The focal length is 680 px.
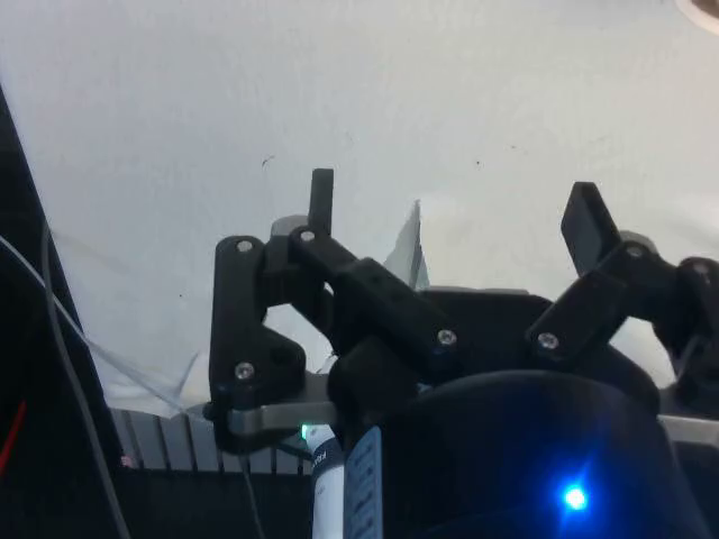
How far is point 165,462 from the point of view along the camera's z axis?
104.0 cm

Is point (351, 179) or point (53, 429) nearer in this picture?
point (351, 179)

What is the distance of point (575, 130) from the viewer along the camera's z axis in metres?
0.614

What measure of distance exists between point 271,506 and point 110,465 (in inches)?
9.96

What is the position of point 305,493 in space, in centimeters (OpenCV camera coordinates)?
(-8.9, 33.1, 107.0)

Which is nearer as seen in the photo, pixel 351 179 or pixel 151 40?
pixel 151 40

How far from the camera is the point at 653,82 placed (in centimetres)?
57.9

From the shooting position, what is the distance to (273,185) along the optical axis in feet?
2.175

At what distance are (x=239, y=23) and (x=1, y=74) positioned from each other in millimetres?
213

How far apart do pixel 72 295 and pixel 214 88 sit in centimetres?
33.2

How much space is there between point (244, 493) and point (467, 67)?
0.762 metres

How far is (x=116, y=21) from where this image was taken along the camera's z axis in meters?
0.550

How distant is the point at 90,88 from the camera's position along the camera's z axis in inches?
23.31

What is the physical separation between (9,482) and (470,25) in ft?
3.060

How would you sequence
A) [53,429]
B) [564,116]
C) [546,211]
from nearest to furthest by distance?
[564,116] → [546,211] → [53,429]

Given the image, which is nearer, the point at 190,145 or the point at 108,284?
the point at 190,145

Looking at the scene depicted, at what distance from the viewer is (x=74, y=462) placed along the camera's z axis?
1035mm

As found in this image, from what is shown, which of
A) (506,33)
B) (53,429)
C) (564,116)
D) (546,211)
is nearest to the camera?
(506,33)

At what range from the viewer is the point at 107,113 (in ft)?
2.001

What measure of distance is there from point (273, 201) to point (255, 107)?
10.6 cm

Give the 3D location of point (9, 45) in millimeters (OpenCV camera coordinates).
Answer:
(-289, -194, 565)

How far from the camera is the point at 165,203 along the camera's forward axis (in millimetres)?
683

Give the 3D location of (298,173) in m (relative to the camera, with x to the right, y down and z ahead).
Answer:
(-0.061, -0.104, 0.653)
